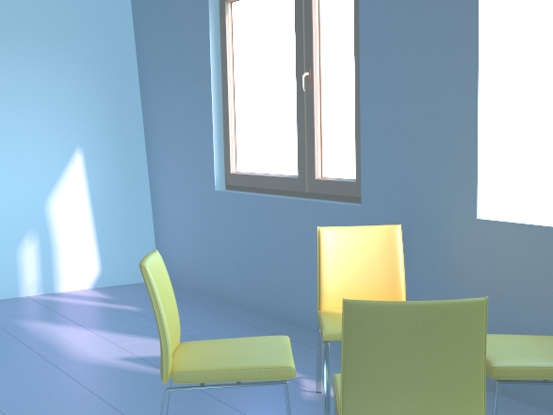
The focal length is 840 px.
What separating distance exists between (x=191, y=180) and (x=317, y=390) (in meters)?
2.42

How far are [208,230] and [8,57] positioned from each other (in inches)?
71.3

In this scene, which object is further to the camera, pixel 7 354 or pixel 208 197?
pixel 208 197

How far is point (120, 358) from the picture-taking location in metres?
4.06

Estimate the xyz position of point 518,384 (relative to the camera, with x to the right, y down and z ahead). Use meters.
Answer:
(0.73, 0.53, 2.51)

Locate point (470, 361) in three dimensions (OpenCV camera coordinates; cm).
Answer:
(47, 37, 202)

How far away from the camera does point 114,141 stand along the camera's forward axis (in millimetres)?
6029

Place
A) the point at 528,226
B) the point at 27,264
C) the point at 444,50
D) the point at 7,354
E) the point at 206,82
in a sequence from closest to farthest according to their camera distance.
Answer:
the point at 528,226 < the point at 444,50 < the point at 7,354 < the point at 206,82 < the point at 27,264

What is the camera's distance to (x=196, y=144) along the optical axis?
18.0 feet

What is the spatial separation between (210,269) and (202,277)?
14 cm

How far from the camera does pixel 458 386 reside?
203cm

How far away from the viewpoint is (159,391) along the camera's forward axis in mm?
3533

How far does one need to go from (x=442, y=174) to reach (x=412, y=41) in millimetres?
604

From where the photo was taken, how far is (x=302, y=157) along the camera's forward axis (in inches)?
179

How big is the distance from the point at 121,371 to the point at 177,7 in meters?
2.68

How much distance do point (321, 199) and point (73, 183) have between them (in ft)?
7.07

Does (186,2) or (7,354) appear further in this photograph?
(186,2)

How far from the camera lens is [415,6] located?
3.66 meters

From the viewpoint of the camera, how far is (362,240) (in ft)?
11.1

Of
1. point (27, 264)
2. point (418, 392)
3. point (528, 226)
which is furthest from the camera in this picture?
point (27, 264)

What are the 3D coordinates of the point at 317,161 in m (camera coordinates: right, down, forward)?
(0.22, -0.24, 4.47)

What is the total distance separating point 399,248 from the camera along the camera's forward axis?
11.1 feet

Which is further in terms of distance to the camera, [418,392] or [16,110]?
[16,110]
